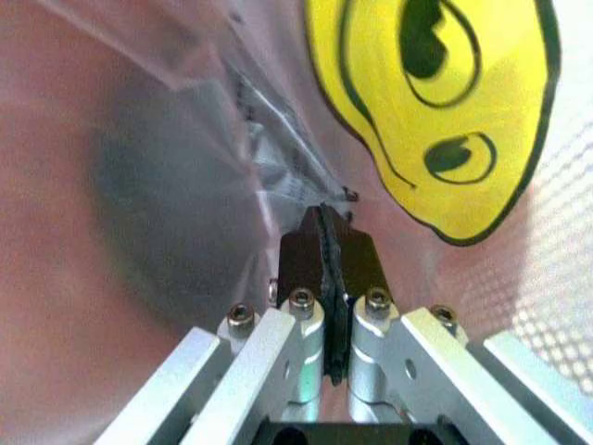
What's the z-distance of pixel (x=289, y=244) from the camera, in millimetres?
Close to 119 millimetres.
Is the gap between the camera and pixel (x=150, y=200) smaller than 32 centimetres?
Yep
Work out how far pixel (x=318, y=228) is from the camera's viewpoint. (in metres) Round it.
0.13 metres from the camera.
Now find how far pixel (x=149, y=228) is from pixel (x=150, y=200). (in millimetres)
Roughly 13 millimetres.
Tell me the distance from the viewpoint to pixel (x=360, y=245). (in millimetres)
117 millimetres from the camera.
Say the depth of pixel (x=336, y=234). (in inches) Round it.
About 5 inches from the camera.
